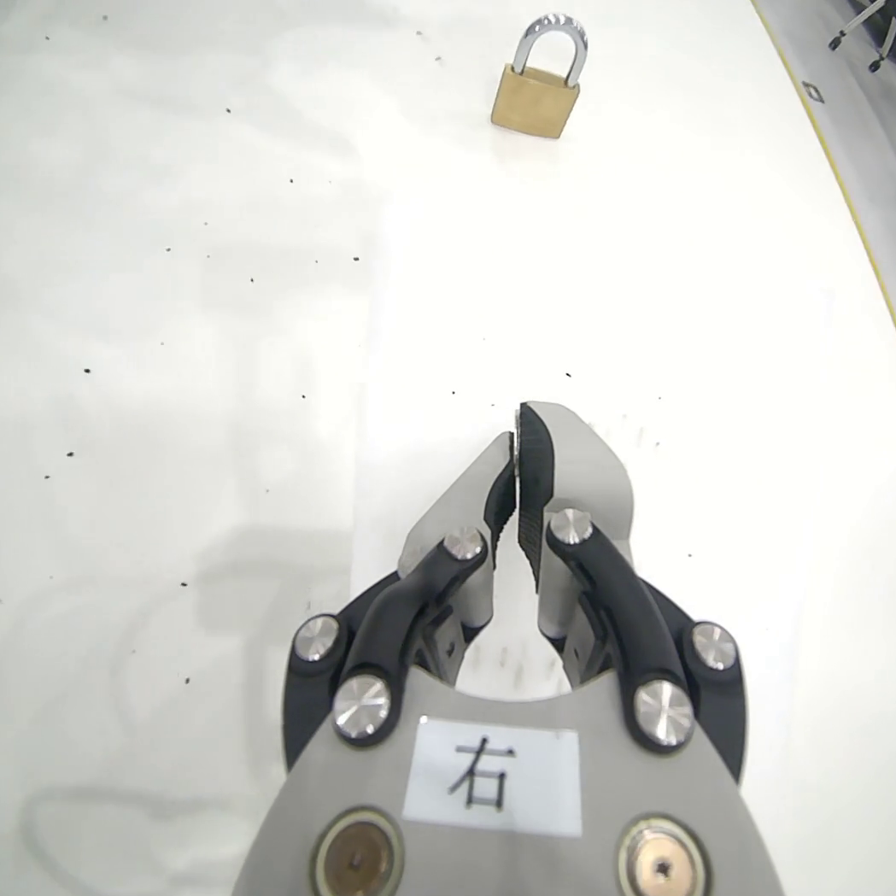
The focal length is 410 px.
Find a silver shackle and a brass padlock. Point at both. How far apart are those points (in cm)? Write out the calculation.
Silver shackle: pixel (554, 20), depth ≈ 19.3 cm
Brass padlock: pixel (535, 102), depth ≈ 23.0 cm
Difference across the image ≈ 1.7 cm
Depth difference = 23.0 − 19.3 = 3.7 cm
Distance = √(difference across the image² + depth difference²) = √(1.7² + 3.7²) = 4.1 cm
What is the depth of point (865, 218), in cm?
160.8
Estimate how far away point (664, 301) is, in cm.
23.9
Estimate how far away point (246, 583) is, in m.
0.155
